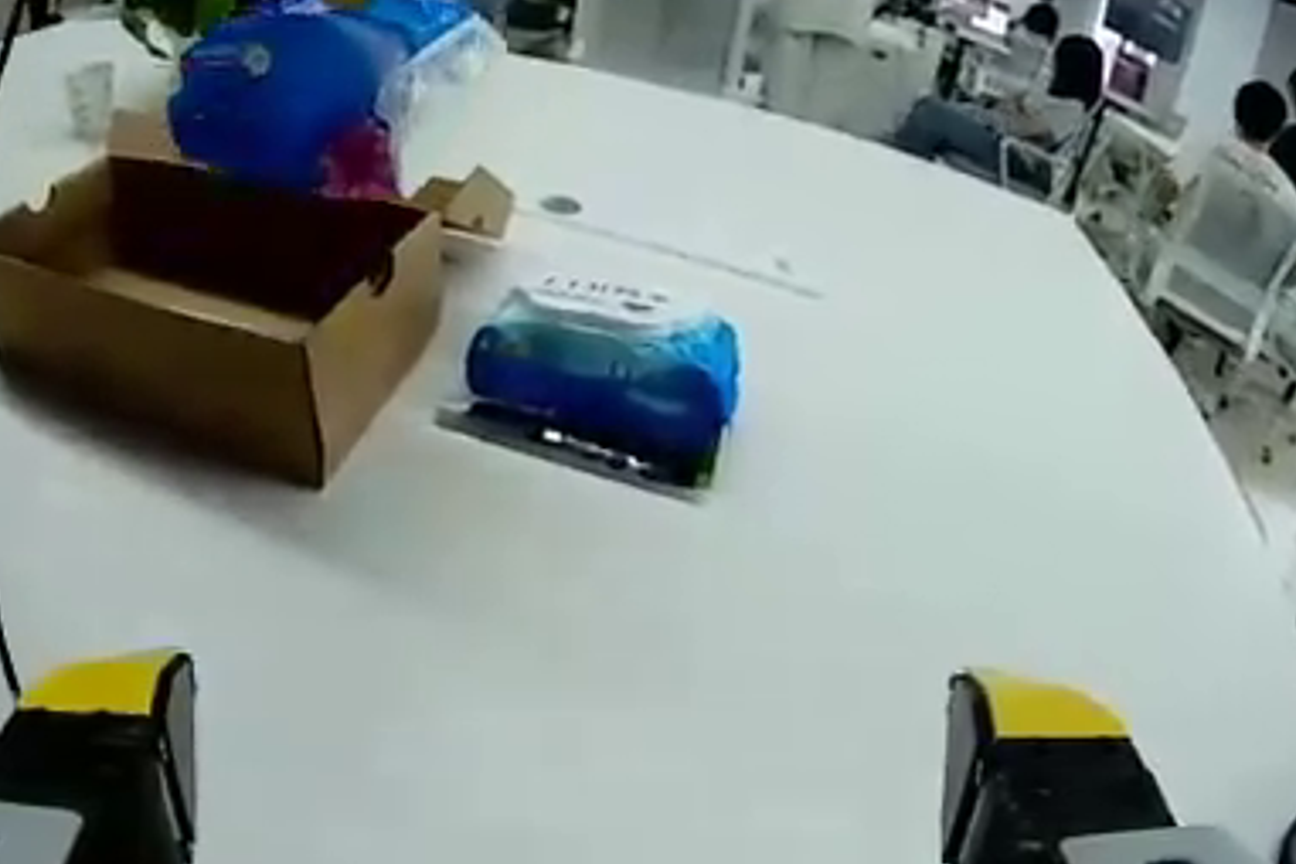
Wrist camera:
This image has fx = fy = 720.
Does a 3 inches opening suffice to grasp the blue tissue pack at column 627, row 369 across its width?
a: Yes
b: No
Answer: b
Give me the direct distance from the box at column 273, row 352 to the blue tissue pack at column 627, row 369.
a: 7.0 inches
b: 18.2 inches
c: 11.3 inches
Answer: a
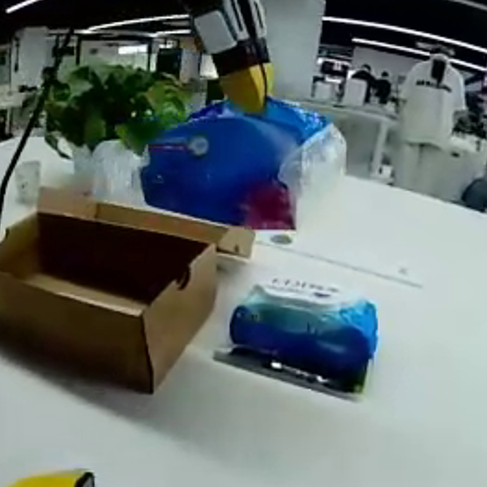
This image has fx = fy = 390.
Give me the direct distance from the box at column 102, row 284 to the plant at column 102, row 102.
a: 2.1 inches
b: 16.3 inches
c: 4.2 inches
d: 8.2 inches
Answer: b
